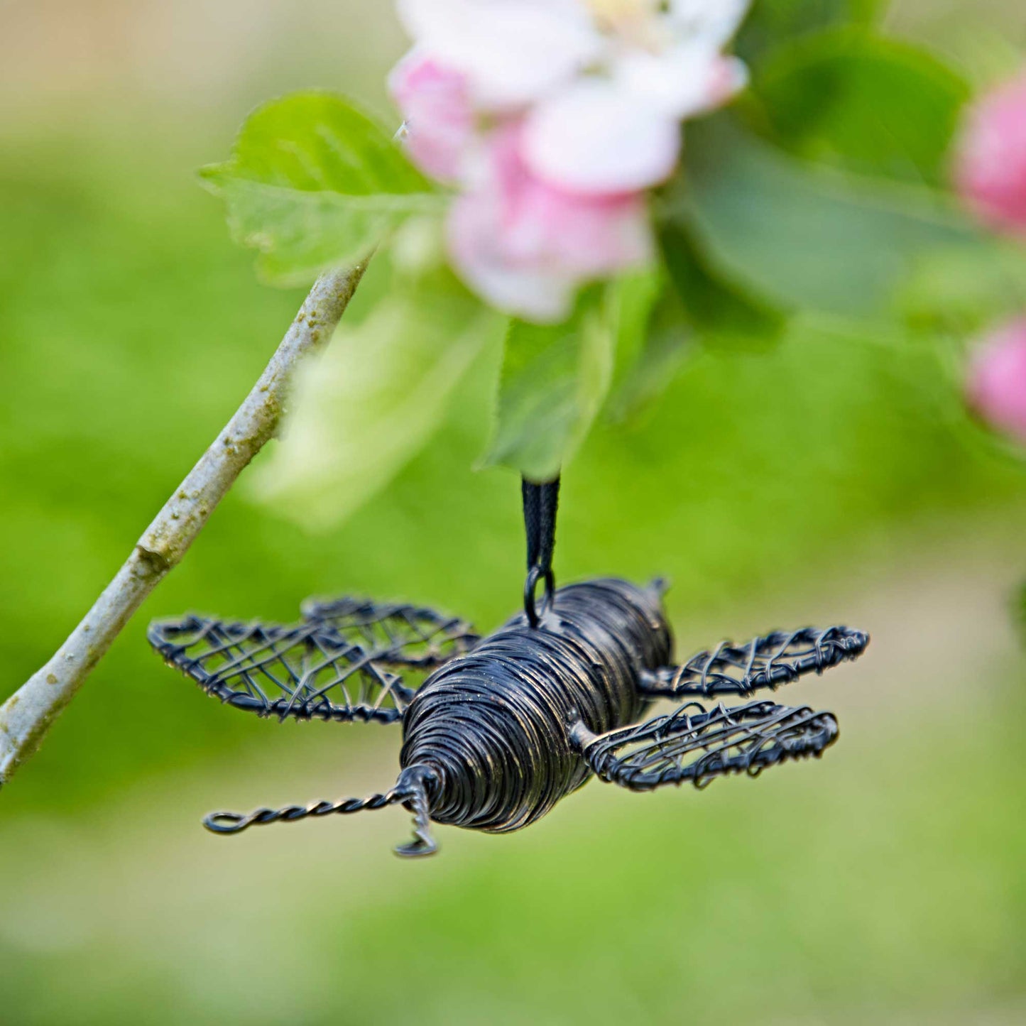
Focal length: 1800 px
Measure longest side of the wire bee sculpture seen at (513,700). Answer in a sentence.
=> From one end to the other, the wire bee sculpture seen at (513,700) is roughly 10.7 centimetres.
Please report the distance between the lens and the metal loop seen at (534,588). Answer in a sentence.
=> The metal loop seen at (534,588) has a depth from the camera of 29.1 centimetres.
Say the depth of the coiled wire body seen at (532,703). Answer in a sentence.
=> Measured from the camera, the coiled wire body seen at (532,703) is 27.5 centimetres away.
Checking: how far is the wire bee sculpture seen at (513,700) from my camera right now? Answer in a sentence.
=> The photo places the wire bee sculpture seen at (513,700) at a depth of 27.3 centimetres.
